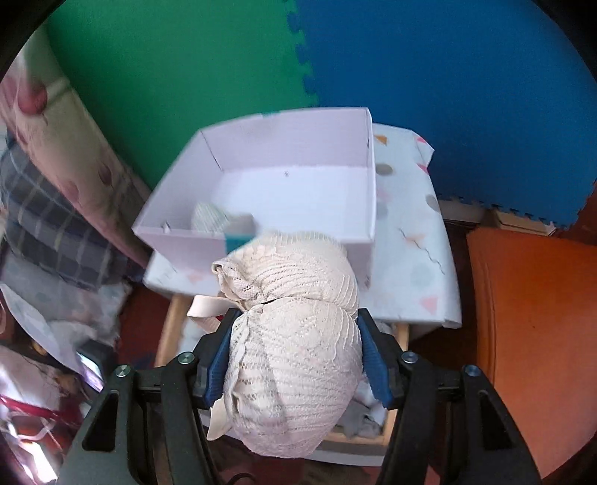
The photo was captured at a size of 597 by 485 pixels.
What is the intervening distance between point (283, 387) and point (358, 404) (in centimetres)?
28.6

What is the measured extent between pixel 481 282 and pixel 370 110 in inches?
16.55

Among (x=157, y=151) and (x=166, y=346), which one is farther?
(x=157, y=151)

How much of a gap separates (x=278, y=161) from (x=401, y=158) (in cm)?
22.3

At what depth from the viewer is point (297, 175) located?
0.388 m

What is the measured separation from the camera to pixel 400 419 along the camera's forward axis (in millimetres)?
47

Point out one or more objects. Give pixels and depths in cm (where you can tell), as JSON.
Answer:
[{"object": "pale folded garment", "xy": [213, 218], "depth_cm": 31.4}, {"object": "white cardboard box", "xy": [362, 187], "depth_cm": 35.0}, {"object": "patterned cloth", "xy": [410, 261], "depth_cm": 25.9}, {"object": "cream lace bra", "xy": [299, 343]}]

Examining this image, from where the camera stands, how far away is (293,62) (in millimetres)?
366

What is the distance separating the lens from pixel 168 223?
12.84 inches

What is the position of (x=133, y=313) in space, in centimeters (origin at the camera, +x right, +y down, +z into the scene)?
(-78.0, 28.7, 86.8)

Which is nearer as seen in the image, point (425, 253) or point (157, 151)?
point (425, 253)

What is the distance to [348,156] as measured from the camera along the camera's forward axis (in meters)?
0.363

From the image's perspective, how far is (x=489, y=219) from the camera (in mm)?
536

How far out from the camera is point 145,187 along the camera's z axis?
2.370 ft

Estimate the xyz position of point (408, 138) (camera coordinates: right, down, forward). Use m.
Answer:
(0.221, -0.228, 0.375)

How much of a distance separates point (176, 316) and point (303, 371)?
1.400 ft

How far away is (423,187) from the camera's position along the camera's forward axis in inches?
12.21

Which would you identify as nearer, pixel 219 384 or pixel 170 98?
pixel 219 384
